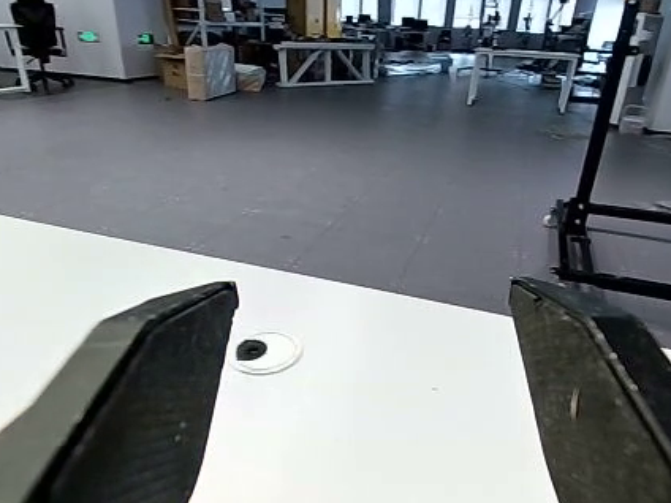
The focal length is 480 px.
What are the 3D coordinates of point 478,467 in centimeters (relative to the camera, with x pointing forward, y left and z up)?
(29.6, -9.1, -13.7)

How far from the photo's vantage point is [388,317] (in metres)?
0.45

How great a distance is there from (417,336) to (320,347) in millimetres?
87

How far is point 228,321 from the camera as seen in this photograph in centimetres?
10.1

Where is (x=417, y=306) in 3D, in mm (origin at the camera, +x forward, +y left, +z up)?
(468, -81, -54)

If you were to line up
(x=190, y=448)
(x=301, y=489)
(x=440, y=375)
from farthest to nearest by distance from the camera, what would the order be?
1. (x=440, y=375)
2. (x=301, y=489)
3. (x=190, y=448)

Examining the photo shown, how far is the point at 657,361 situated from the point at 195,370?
2.80 inches

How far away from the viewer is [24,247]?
1.882ft

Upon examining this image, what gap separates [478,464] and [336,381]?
0.394ft

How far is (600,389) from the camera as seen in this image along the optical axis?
62mm

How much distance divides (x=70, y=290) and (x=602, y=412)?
1.711 feet

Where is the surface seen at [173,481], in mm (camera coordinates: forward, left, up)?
(76, 25, -36)

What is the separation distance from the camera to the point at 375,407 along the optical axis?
13.54 inches

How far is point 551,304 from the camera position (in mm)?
78

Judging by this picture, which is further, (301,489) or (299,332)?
(299,332)

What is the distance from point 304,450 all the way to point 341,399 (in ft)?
0.17

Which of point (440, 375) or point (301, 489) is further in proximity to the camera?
point (440, 375)

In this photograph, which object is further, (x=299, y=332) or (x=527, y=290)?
(x=299, y=332)

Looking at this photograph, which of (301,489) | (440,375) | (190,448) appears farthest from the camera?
(440,375)

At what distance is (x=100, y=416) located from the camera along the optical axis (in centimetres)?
5.9

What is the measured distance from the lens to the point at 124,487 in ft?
0.21

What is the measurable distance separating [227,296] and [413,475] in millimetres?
241

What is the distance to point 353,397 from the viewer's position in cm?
35.3
